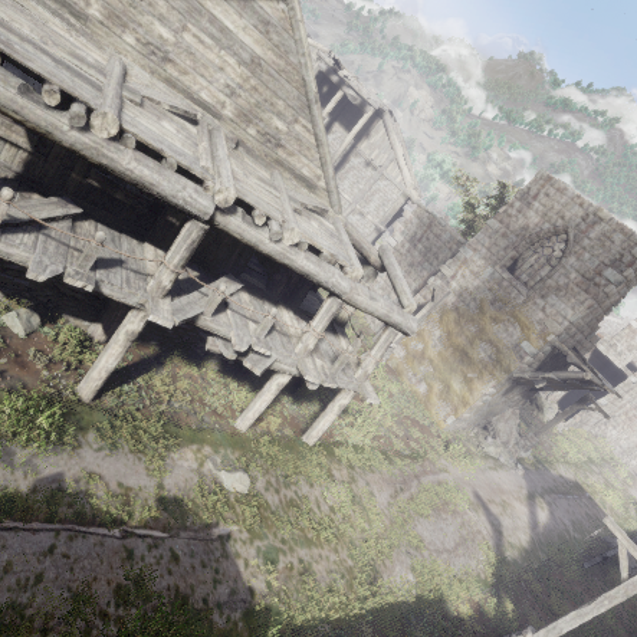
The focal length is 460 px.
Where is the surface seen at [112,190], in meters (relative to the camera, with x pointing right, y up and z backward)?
(-4.42, 2.76, -9.64)

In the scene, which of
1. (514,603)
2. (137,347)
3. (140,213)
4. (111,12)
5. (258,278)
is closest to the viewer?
(111,12)

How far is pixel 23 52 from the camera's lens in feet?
21.6

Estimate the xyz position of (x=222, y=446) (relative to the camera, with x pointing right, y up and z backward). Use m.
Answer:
(-2.43, -3.18, -11.45)

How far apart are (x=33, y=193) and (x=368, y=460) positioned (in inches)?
480

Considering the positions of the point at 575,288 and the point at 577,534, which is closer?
the point at 575,288

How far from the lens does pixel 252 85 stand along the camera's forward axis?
9914mm

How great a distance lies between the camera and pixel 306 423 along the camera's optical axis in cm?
1529

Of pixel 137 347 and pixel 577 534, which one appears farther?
pixel 577 534

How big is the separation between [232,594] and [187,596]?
37.9 inches

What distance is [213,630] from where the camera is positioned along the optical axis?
7953 mm

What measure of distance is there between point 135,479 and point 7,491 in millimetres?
2283

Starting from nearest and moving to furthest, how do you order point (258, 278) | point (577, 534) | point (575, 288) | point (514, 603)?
point (258, 278)
point (514, 603)
point (575, 288)
point (577, 534)

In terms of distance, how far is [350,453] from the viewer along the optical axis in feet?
49.6

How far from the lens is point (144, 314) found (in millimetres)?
9165

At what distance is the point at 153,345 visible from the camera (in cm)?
1249

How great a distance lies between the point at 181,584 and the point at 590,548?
21511mm

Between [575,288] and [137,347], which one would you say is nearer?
[137,347]

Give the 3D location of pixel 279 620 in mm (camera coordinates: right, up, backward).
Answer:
(-773, -5847, -8996)

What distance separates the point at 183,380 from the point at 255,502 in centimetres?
378

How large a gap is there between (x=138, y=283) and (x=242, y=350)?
8.63 ft

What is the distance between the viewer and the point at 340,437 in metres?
15.9

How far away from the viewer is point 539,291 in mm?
20235
